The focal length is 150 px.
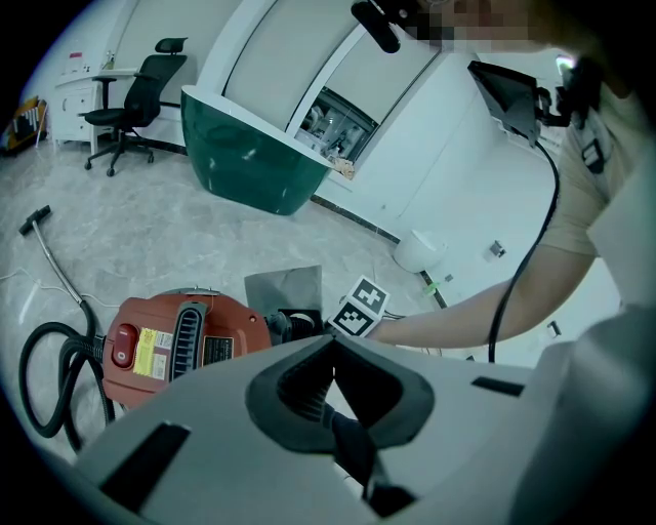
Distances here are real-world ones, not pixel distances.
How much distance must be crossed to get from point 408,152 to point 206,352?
2.21 metres

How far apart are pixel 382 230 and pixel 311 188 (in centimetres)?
147.8

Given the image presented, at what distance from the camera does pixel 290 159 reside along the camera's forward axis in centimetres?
84.0

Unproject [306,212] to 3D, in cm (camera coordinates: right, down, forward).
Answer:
(-23.9, -49.9, 149.8)

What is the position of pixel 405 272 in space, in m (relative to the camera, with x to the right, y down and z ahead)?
(0.964, 0.125, 1.896)

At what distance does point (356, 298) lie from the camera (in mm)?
230

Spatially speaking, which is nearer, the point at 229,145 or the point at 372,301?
the point at 372,301

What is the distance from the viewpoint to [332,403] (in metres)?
0.53

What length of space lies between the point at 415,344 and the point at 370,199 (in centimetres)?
194.7

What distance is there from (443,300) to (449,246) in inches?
30.15

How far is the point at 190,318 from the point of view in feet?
0.46

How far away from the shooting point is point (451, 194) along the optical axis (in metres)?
1.90

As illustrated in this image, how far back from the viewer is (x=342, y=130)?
1435 millimetres

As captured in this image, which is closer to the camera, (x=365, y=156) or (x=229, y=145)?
(x=229, y=145)

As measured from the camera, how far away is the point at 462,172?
1647 mm

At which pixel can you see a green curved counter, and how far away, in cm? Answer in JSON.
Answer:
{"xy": [246, 154], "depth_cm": 75.4}

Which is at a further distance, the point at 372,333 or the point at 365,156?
the point at 365,156

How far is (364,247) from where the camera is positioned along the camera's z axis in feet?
5.50
